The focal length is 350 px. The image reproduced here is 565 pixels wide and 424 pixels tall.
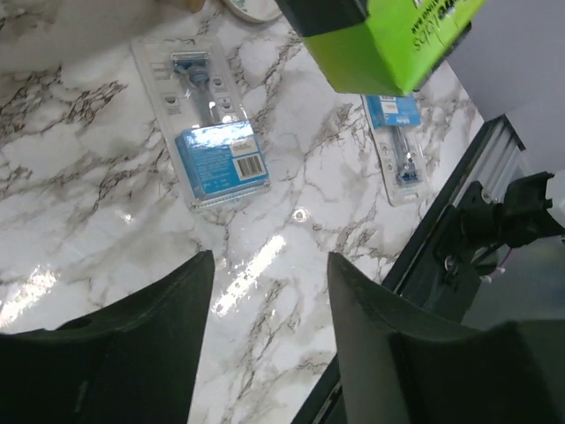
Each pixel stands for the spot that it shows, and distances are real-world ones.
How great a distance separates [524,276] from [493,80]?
0.393 m

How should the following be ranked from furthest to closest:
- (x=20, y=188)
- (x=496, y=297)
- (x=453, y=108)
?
(x=453, y=108) → (x=496, y=297) → (x=20, y=188)

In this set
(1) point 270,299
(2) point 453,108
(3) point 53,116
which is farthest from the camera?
(2) point 453,108

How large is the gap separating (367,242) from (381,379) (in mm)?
414

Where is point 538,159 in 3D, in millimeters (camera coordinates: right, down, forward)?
(550, -123, 743)

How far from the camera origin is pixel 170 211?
346 mm

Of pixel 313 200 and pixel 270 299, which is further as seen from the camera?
pixel 313 200

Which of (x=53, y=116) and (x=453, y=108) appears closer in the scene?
(x=53, y=116)

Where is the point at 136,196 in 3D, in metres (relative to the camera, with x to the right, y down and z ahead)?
(-0.143, -0.019, 0.332)

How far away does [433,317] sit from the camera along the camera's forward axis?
79 millimetres

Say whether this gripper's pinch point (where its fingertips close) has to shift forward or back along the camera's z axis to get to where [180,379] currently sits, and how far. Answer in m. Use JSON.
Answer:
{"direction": "back", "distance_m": 0.047}

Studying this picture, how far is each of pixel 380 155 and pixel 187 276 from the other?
0.455 m

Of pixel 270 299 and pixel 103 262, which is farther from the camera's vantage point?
pixel 270 299

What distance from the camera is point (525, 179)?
1.591 ft

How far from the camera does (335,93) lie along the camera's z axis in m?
0.495

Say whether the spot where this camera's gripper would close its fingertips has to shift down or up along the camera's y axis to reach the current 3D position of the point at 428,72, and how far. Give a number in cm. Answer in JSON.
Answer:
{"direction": "up", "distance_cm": 9.1}

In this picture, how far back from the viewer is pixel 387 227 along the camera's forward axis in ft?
1.629

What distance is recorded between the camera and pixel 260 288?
0.379m

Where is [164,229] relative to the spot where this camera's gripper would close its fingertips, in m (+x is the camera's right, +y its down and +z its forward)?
(-0.112, -0.006, 0.190)

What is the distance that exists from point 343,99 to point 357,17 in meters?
0.370

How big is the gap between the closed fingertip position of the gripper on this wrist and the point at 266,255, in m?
0.243

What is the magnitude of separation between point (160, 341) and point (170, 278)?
1.06 inches

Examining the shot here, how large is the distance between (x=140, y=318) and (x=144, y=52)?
365 millimetres

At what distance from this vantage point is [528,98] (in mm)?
680

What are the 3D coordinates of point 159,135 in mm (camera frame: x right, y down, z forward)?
(-129, -83, 355)

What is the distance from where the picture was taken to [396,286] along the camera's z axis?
1.595ft

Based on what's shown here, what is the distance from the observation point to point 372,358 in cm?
7.6
